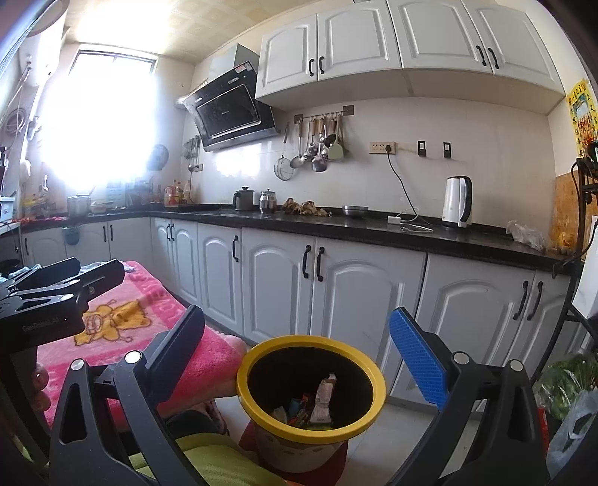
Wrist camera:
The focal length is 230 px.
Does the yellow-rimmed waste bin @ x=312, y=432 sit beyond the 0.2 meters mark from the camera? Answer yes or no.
Yes
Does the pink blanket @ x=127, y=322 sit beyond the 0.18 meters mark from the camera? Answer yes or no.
Yes
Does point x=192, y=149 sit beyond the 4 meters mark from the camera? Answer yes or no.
No
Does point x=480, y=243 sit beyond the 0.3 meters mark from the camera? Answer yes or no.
Yes
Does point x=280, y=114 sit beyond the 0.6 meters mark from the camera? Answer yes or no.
Yes
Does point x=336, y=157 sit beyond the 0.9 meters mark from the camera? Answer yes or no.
Yes
